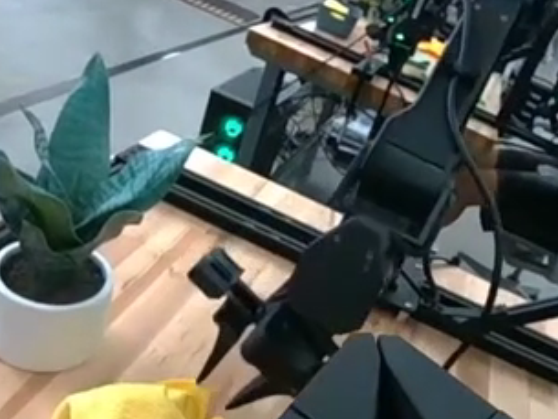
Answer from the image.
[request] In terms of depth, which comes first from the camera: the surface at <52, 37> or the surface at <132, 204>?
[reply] surface at <132, 204>
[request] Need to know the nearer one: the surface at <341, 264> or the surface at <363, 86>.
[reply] surface at <341, 264>
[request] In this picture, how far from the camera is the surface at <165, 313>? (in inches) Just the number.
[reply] 24.8
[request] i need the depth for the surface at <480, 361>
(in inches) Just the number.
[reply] 28.3
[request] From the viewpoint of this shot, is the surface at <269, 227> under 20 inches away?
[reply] no
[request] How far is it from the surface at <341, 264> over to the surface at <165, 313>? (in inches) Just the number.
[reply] 9.9
